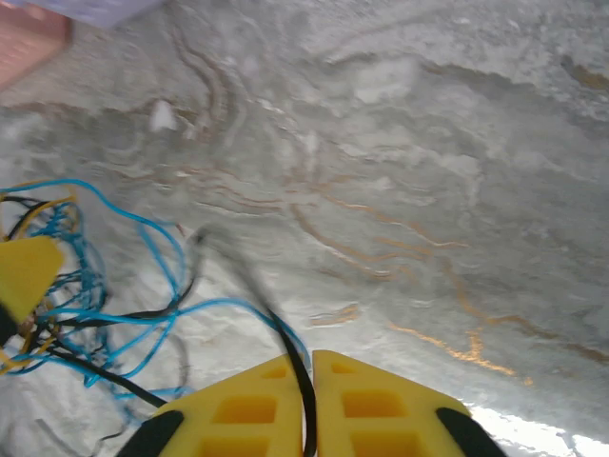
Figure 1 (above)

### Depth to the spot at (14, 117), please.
Roughly 33.1 cm from the viewpoint.

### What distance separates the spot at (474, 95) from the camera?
The depth is 11.9 cm.

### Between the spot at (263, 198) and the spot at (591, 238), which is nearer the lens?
Should be the spot at (591, 238).

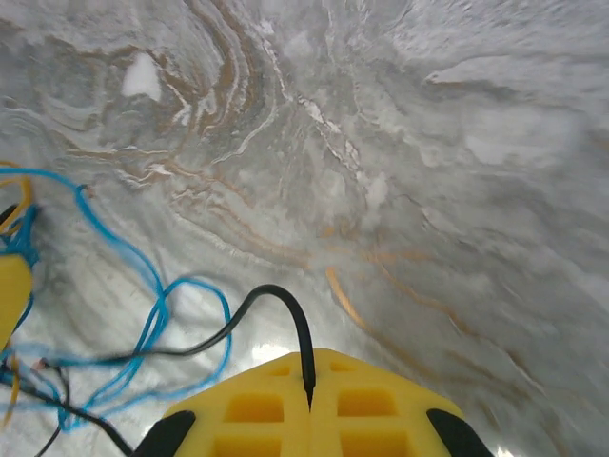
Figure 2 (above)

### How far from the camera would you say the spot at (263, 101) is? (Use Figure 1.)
That's 16.8 cm.

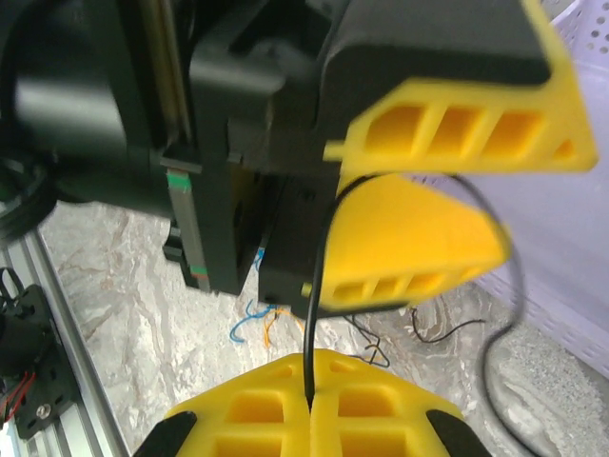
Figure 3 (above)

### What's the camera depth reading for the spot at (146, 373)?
Somewhere near 40.0 cm.

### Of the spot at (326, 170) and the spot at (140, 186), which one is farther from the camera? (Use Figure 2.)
The spot at (140, 186) sits farther back.

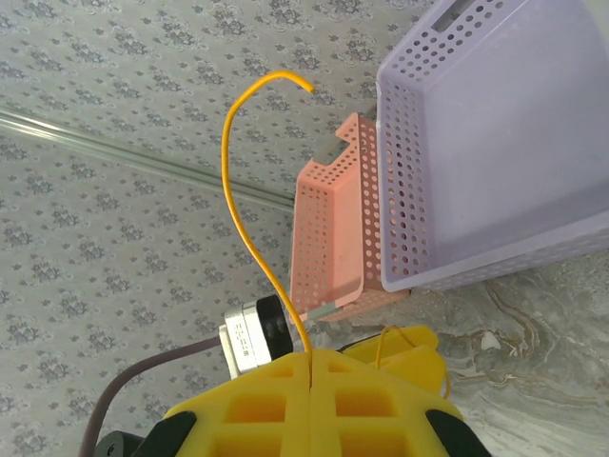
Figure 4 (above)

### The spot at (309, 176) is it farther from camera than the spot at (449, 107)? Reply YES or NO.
YES

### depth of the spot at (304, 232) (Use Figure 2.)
11.6 cm, roughly.

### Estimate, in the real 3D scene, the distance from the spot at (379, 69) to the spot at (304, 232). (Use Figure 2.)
Approximately 5.2 cm.

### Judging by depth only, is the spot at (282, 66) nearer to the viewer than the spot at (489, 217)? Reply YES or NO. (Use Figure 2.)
NO

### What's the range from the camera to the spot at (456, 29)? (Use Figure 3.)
5.6 cm.

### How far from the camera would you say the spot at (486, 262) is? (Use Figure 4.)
It's 29.8 cm away.

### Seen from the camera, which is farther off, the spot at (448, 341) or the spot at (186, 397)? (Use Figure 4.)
The spot at (186, 397), it's more distant.

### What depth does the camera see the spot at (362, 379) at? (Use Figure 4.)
It's roughly 7.5 cm from the lens.

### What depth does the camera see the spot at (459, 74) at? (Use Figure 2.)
About 9.6 cm.

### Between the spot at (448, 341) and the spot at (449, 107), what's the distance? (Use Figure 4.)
About 30.4 cm, straight-line.

